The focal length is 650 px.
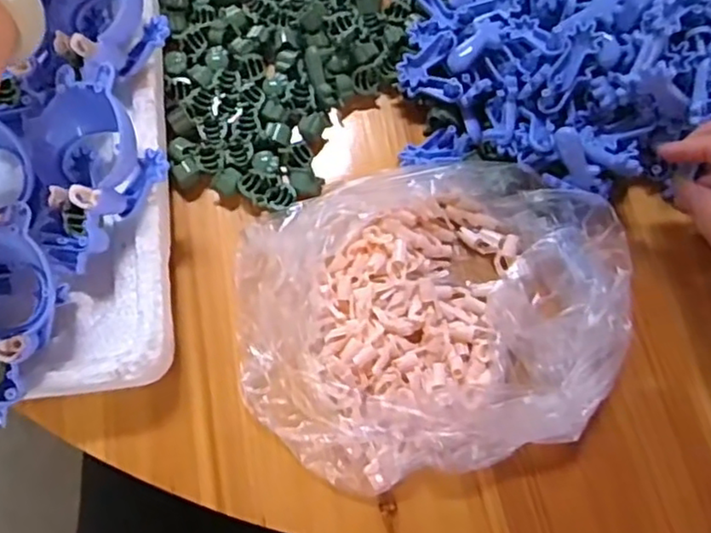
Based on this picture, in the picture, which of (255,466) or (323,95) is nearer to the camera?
(255,466)

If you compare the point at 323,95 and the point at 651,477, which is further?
the point at 323,95

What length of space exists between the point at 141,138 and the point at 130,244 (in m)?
0.062

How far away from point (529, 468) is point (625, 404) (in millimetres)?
66

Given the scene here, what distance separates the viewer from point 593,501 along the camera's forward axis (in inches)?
13.74

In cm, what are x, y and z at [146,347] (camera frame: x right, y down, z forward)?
(-10.4, 4.1, 31.8)

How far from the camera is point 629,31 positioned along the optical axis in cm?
36.9

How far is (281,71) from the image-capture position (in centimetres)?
40.5

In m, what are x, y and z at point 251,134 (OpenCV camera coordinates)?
(-0.063, -0.080, 0.388)

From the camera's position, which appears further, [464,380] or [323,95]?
[323,95]

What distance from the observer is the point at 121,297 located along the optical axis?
332mm

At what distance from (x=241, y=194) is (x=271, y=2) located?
0.135 meters

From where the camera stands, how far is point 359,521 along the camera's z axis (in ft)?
1.118

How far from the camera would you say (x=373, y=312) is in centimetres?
35.4

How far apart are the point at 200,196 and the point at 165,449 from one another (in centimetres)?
14.9

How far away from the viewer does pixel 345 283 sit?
0.357 meters

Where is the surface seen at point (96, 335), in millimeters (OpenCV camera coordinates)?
(-134, 35, 329)

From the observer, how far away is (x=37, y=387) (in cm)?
31.1

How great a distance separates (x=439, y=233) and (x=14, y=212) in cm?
22.4

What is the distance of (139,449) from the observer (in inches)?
13.55

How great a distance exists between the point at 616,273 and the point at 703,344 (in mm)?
77
